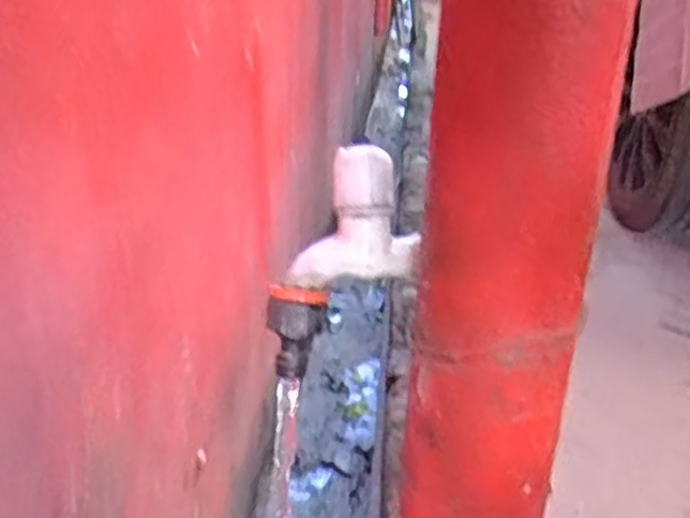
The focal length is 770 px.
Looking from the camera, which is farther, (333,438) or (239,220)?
(333,438)

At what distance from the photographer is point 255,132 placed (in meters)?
1.21

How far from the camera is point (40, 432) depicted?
556mm

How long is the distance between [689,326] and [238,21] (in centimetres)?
109.6

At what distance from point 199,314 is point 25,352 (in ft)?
1.42

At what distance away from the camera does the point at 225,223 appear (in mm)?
1069

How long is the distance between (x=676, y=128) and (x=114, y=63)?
4.822 ft

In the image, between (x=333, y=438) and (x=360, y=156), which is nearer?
(x=360, y=156)

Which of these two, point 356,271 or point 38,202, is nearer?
point 356,271

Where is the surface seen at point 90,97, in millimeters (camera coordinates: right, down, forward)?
(-203, -129, 608)

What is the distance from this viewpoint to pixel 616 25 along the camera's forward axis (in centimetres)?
28.2

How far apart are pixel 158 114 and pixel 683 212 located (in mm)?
1485

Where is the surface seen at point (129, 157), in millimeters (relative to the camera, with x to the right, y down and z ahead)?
(-197, -93, 697)

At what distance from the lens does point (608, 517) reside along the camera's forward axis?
101.0cm

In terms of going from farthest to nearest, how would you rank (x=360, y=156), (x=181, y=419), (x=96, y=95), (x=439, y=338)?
1. (x=181, y=419)
2. (x=96, y=95)
3. (x=360, y=156)
4. (x=439, y=338)

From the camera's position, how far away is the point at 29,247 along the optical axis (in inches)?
20.57

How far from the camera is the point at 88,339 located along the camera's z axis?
62.9 centimetres

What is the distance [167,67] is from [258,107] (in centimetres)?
44.1

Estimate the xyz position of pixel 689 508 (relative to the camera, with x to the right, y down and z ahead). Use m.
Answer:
(0.474, 0.343, 1.057)

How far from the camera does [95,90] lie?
617 mm

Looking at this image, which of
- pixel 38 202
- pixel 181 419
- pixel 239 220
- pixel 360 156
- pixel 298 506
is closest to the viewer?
pixel 360 156

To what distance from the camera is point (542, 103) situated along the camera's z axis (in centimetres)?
28.5

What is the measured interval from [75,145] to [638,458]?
3.050 feet
